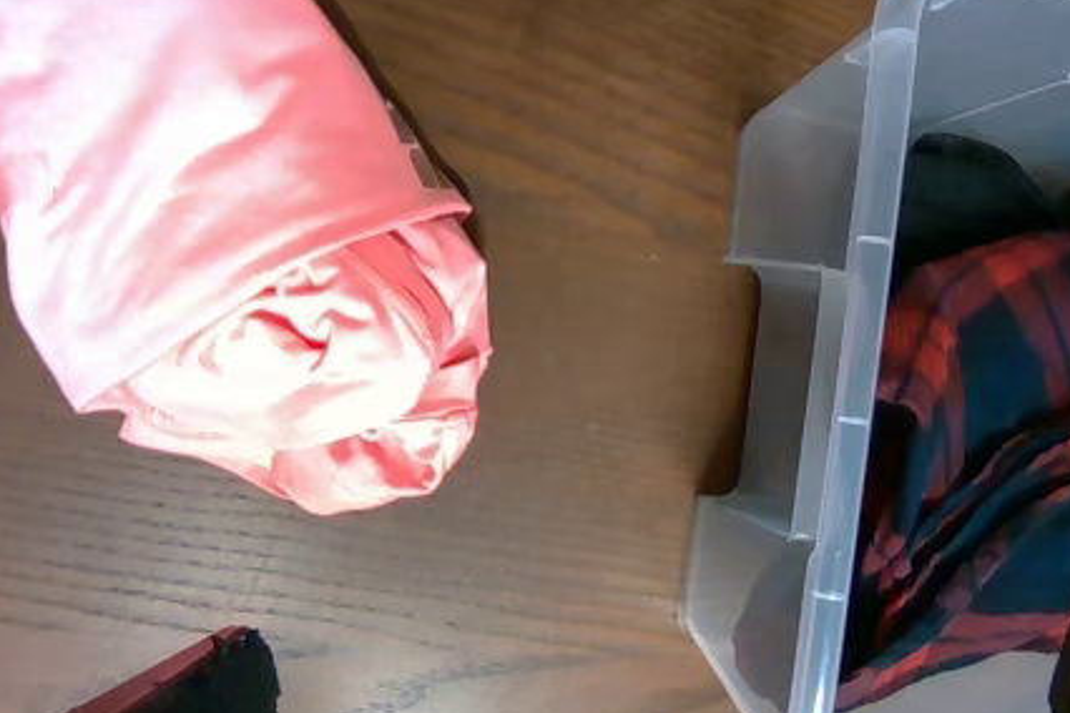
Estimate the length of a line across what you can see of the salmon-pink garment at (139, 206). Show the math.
Real span: about 12.6 cm
Edge pixels: (10, 280), (366, 78)
Span in pixels = sqrt((366 - 10)^2 + (280 - 78)^2) = 409 px
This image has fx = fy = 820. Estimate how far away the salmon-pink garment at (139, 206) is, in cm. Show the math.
Distance = focal length * real span / span in pixels = 820 * 12.6 / 409 = 25.3 cm
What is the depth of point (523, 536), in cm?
33.8
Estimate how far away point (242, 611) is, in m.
0.305
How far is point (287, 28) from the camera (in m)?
0.263
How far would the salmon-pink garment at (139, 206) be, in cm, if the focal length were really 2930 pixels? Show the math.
Distance = focal length * real span / span in pixels = 2930 * 12.6 / 409 = 90.3 cm
